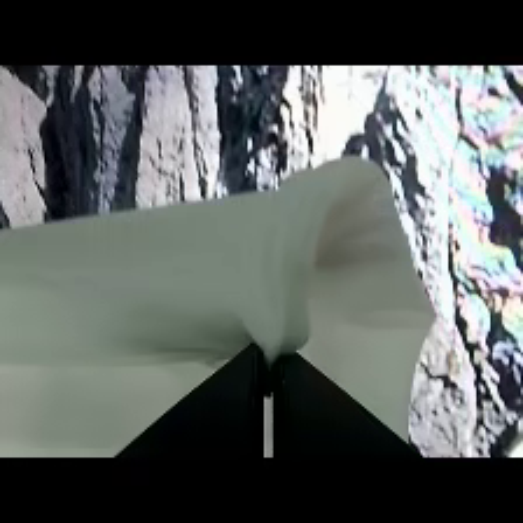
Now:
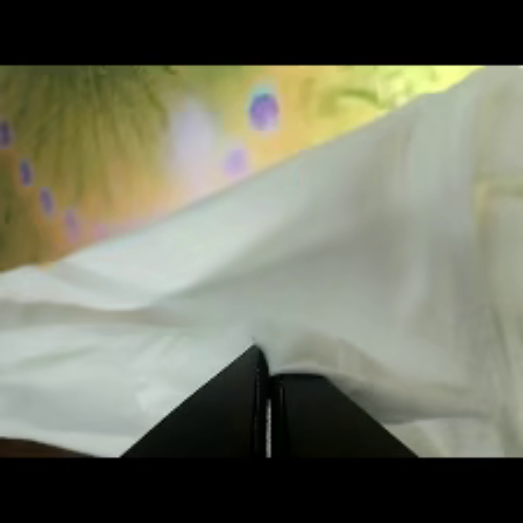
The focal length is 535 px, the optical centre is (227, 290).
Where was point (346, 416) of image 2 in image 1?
on the gripper
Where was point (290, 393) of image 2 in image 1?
on the gripper
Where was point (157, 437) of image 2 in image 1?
on the gripper
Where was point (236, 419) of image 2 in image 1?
on the gripper
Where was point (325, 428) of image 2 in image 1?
on the gripper
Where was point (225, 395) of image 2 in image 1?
on the gripper
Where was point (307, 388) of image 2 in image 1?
on the gripper
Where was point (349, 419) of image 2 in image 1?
on the gripper
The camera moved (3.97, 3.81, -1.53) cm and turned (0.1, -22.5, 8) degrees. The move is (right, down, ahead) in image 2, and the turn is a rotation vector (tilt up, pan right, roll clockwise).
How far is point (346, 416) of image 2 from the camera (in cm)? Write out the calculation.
In image 1: it moves with the camera, so can't triangulate
Estimated depth ≈ 12.1 cm
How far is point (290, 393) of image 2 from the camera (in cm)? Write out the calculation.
In image 1: it moves with the camera, so can't triangulate
Estimated depth ≈ 14.2 cm
